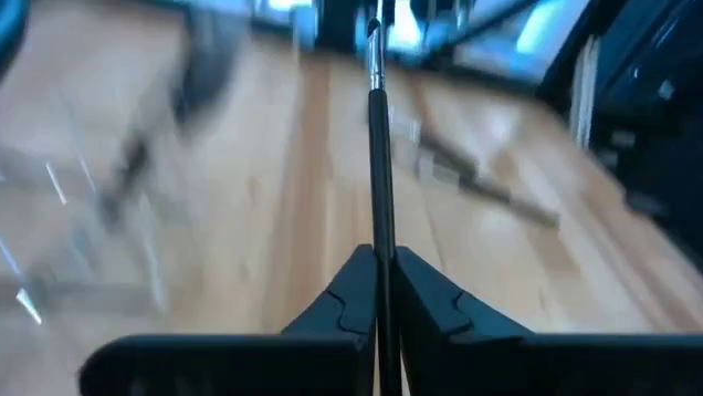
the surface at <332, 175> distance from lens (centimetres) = 31
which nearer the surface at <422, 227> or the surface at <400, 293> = surface at <400, 293>
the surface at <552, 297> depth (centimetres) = 26
